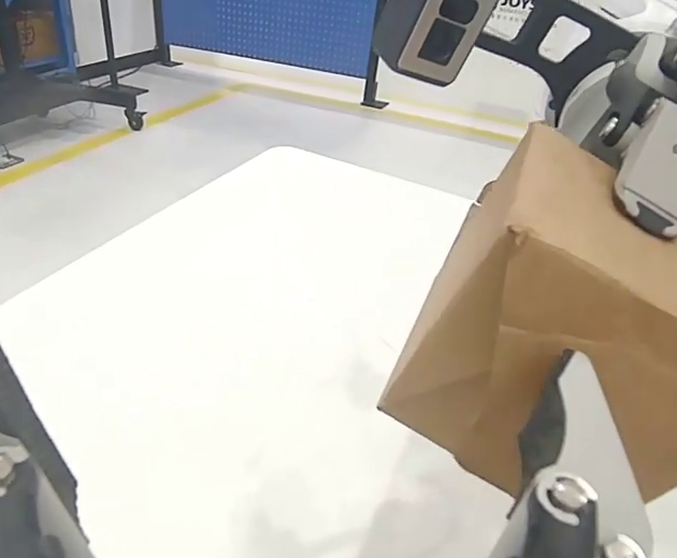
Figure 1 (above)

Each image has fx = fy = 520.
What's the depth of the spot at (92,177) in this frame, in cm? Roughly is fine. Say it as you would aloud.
Two hundred three centimetres.
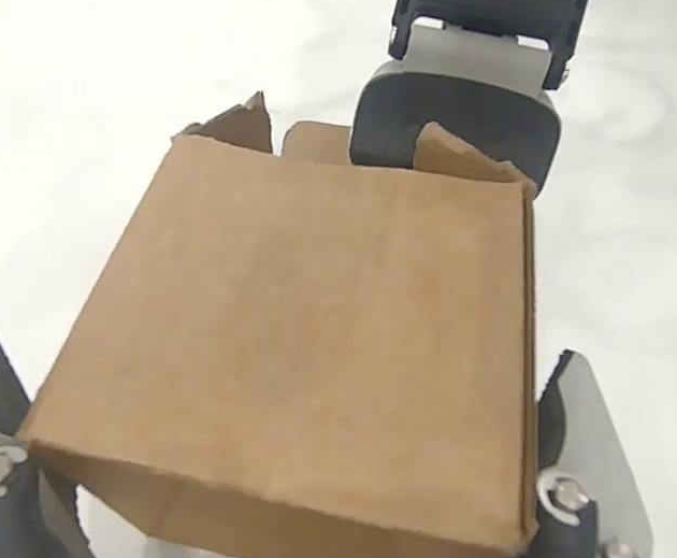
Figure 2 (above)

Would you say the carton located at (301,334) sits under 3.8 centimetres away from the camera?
Nope.
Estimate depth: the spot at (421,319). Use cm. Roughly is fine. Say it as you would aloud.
Nine centimetres.
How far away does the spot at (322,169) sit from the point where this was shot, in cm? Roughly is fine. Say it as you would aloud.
Twelve centimetres.
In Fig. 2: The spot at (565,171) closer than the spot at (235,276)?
Nope.
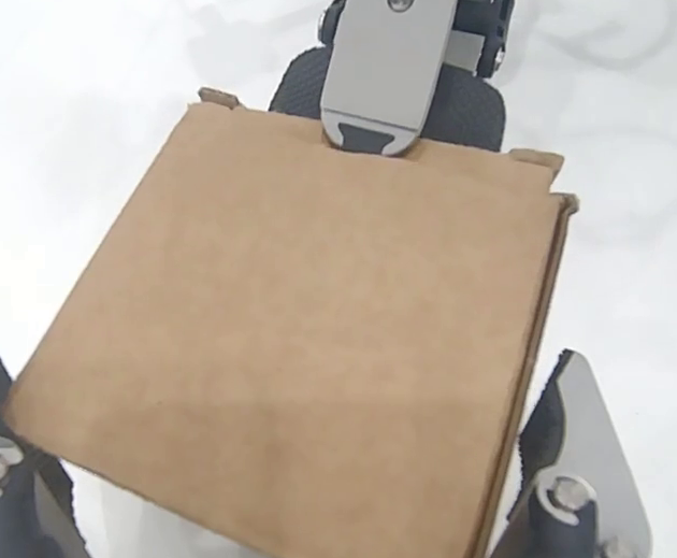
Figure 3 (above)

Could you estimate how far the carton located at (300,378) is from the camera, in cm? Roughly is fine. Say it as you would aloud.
Nine centimetres.
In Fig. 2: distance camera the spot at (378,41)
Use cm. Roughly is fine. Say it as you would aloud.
Thirty centimetres.
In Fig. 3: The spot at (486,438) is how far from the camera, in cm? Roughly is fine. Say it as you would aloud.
Eight centimetres.
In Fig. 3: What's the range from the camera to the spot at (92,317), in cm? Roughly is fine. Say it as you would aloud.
Nine centimetres.
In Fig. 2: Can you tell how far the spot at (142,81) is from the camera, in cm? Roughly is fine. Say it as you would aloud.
Twenty-eight centimetres.
